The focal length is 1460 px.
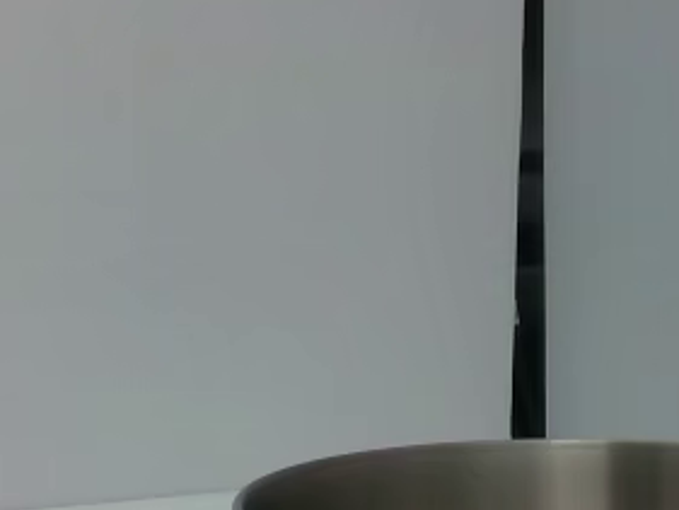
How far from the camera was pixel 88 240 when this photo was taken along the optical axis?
2.812 ft

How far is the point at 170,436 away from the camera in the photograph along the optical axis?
89.3cm

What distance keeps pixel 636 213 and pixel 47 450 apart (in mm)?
402

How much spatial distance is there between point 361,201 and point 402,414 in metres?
0.148

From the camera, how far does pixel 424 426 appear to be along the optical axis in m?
0.991

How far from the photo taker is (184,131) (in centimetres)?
88.6

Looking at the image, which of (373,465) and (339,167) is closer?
(373,465)

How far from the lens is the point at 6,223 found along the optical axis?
83.1 centimetres

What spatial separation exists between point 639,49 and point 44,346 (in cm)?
41.6

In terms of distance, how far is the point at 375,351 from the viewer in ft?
3.174

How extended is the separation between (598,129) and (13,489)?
444 mm

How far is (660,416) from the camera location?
0.936 meters

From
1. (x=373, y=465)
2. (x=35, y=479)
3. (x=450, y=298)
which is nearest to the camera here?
(x=373, y=465)

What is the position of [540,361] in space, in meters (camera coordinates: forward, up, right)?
(1.043, -0.076, 0.144)

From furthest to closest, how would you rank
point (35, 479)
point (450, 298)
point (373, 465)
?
1. point (450, 298)
2. point (35, 479)
3. point (373, 465)

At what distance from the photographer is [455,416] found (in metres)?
1.004

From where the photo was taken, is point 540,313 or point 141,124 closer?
point 141,124

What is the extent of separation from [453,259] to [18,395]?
1.029ft

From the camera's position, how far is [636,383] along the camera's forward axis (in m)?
0.955

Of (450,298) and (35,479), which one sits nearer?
(35,479)

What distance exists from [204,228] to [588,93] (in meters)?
0.280

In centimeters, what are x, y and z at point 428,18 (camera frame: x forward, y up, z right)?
(97.2, 15.5, 5.9)

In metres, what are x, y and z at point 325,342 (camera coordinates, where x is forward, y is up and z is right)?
(0.946, -0.056, -0.009)
